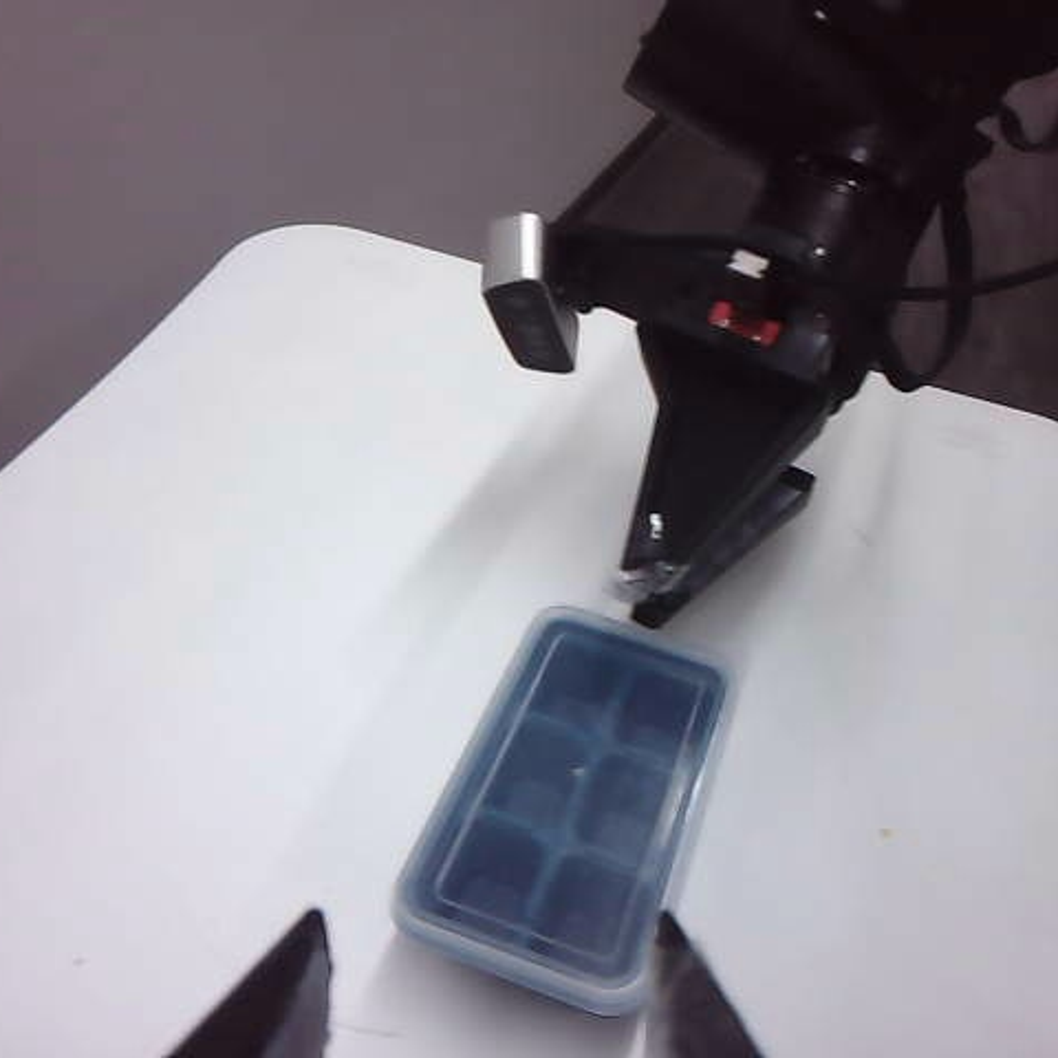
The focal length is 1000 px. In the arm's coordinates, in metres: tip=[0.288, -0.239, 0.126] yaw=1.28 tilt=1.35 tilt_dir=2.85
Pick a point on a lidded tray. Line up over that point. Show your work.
Lidded tray: at (567, 805)
Going straight down, the gripper lands: below the picture
Error right in the picture ~ 0.002 m
Error up in the picture ~ 0.114 m
Picture right, in the arm's axes = (cos(yaw), sin(yaw)) = (cos(1.28), sin(1.28)) = (0.287, 0.958)
Picture up, in the arm's axes = (-sin(yaw), cos(yaw)) = (-0.958, 0.287)
Move = error right * picture right + error up * picture up = 0.002 * (0.287, 0.958) + 0.114 * (-0.958, 0.287) = (-0.109, 0.035) m
Target = tip + move = (0.288, -0.239) + (-0.109, 0.035) = (0.179, -0.204) m
Distance to move = sqrt((-0.109)**2 + 0.035**2) = 0.114 m
Already lined up (within 0.02 m)? 0.114 >= 0.02, so no
